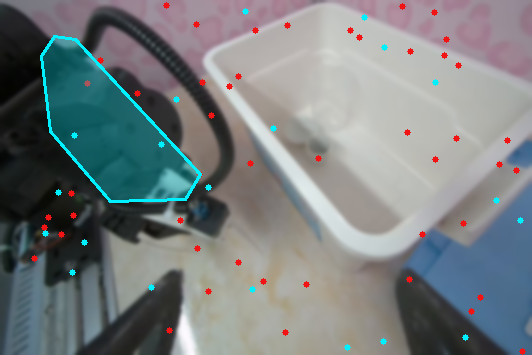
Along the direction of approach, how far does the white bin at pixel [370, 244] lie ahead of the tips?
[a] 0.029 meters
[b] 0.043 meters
[b] 0.043 meters
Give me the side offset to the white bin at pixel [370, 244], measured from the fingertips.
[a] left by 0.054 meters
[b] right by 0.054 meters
[b] right by 0.054 meters
